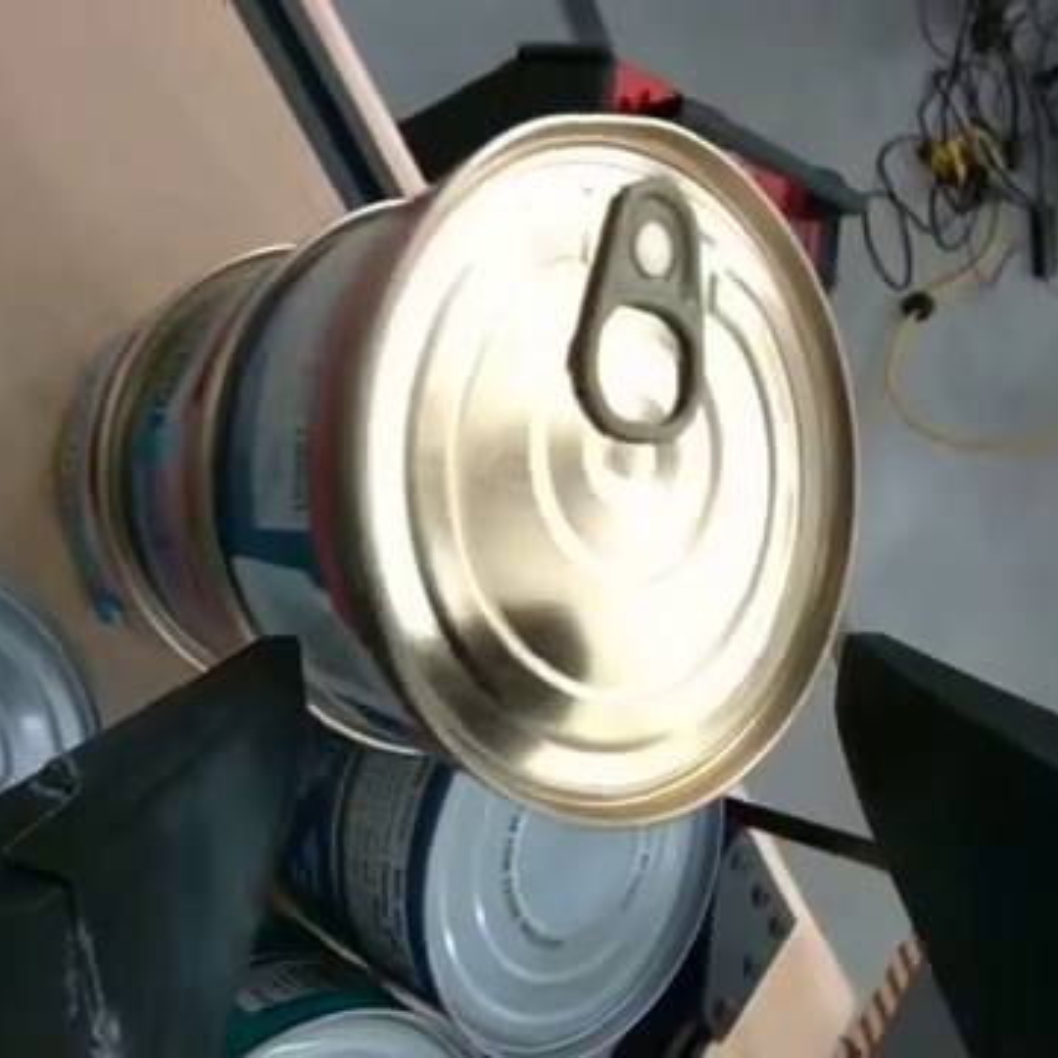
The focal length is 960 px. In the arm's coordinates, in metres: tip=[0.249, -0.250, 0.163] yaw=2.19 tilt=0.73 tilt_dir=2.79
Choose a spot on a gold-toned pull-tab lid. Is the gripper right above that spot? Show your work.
Gold-toned pull-tab lid: pixel (603, 456)
Going straight down, the gripper lands at: (582, 683)
Gap right in the image ≈ 0.003 m
Gap up in the image ≈ 0.026 m
Image right, in the arm's axes = (cos(yaw), sin(yaw)) = (cos(2.19), sin(2.19)) = (-0.580, 0.814)
Image up, in the arm's axes = (-sin(yaw), cos(yaw)) = (-0.814, -0.580)
Move = gap right * image right + gap up * image up = 0.003 * (-0.580, 0.814) + 0.026 * (-0.814, -0.580) = (-0.023, -0.013) m
Goal = tip + move = (0.249, -0.250) + (-0.023, -0.013) = (0.226, -0.263) m
Length of the move = sqrt((-0.023)^2 + (-0.013)^2) = 0.026 m
Lined up (within 0.02 m)? 0.026 >= 0.02, so no
